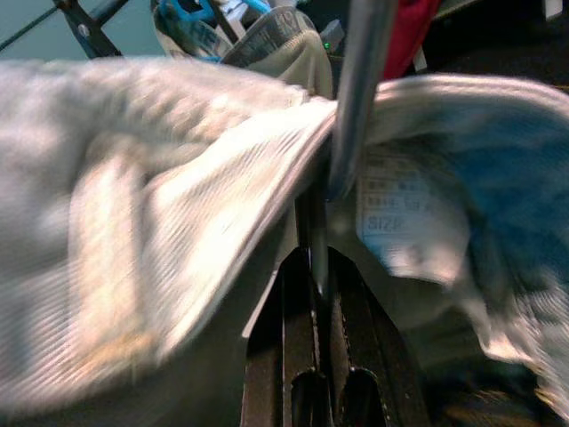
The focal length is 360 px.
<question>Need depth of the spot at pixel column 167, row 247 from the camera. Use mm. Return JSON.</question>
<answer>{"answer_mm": 79}</answer>
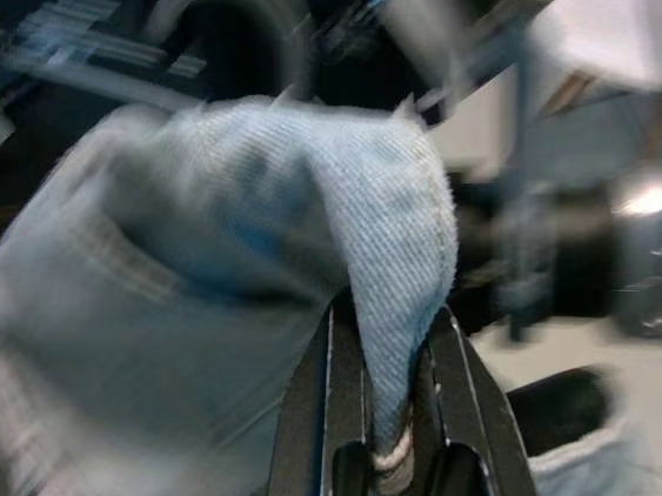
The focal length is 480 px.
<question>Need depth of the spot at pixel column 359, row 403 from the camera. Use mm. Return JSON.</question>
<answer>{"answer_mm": 70}</answer>
